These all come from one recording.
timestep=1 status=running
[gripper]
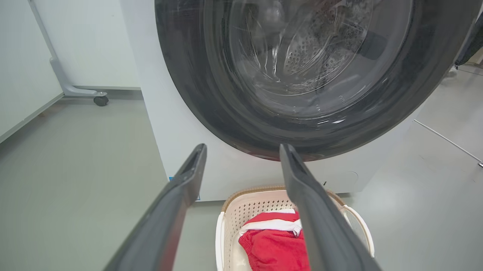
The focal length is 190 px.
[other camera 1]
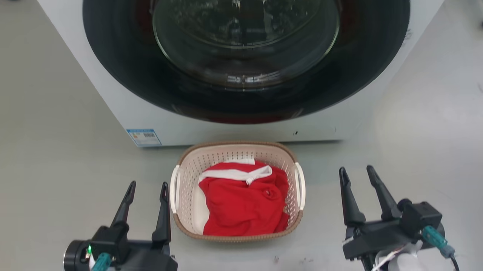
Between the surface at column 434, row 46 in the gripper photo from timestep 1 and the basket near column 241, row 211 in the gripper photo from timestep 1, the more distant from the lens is the basket near column 241, row 211 in the gripper photo from timestep 1.
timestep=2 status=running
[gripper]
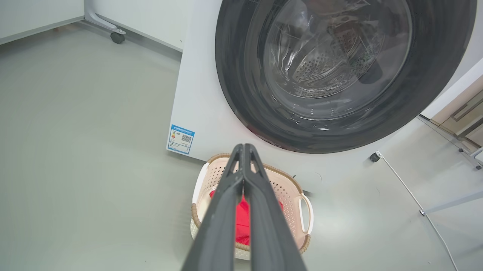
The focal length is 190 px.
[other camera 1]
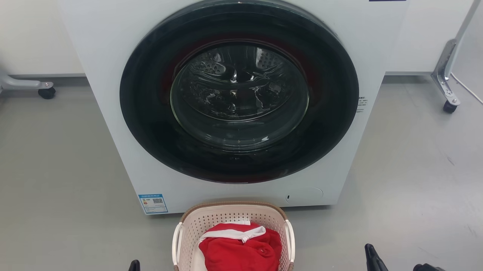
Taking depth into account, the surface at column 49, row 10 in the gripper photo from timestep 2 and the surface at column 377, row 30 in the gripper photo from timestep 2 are 44.4 inches apart.
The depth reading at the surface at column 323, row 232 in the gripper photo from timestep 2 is 24.7 inches.
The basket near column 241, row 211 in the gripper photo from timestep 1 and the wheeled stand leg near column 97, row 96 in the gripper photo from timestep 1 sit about 38.8 inches from each other.
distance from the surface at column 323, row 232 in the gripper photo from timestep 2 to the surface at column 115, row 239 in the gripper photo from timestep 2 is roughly 23.9 inches
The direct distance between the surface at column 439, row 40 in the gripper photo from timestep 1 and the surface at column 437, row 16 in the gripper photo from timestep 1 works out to 1.6 inches.
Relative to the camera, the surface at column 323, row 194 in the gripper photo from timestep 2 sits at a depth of 29.8 inches.
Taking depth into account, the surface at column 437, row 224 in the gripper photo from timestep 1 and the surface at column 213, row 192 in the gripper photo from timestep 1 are 27.2 inches apart.
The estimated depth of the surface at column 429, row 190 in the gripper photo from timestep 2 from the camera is 44.6 inches.
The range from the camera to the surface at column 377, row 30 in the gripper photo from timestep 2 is 13.7 inches.
